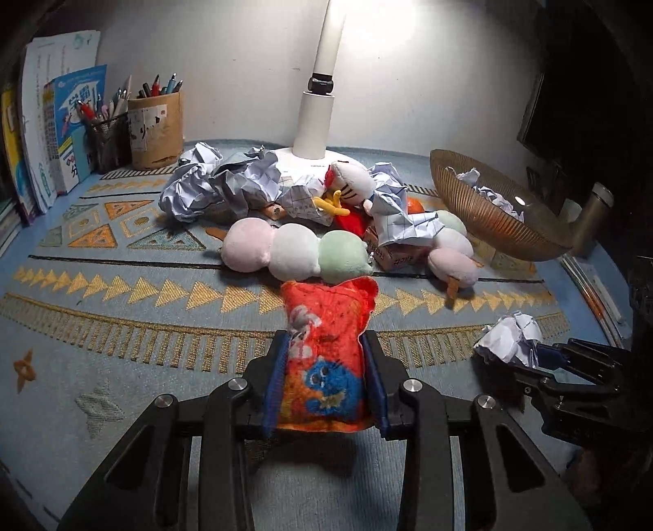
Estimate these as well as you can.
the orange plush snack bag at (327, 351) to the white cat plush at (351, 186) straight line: 17.2 cm
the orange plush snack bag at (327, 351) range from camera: 10.1 cm
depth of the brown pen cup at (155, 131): 26.4 cm
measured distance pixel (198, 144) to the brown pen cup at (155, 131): 10.4 cm
